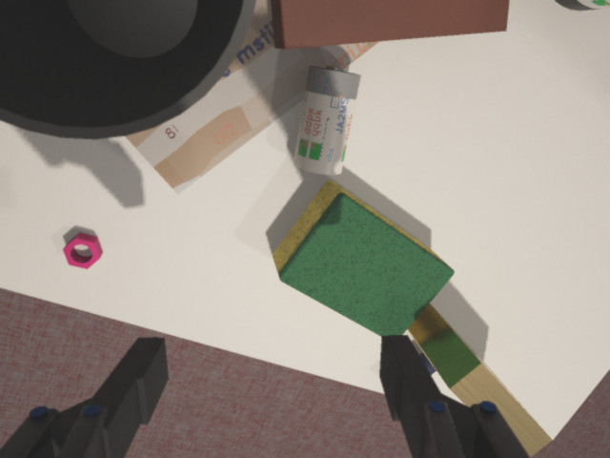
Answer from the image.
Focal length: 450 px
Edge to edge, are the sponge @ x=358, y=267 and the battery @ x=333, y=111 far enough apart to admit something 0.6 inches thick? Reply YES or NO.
NO

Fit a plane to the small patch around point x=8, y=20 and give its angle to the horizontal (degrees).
83 deg

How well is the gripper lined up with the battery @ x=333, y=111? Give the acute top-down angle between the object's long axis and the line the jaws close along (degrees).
80 deg

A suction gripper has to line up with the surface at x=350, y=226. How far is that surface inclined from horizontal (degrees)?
0 deg

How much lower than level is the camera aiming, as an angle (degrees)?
65 deg

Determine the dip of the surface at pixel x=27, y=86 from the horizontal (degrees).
83 deg

